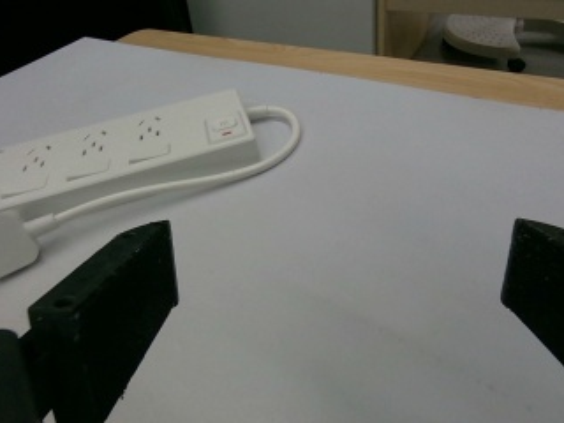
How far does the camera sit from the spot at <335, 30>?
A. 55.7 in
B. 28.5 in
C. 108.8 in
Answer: A. 55.7 in
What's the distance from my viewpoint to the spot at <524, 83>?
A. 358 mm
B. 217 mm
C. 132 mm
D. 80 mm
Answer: A. 358 mm
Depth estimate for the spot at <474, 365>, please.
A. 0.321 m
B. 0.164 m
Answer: B. 0.164 m
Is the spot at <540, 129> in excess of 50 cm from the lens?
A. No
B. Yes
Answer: A. No
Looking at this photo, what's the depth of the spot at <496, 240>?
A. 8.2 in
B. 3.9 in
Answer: A. 8.2 in
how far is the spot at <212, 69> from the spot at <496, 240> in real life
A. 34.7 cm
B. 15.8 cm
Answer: A. 34.7 cm
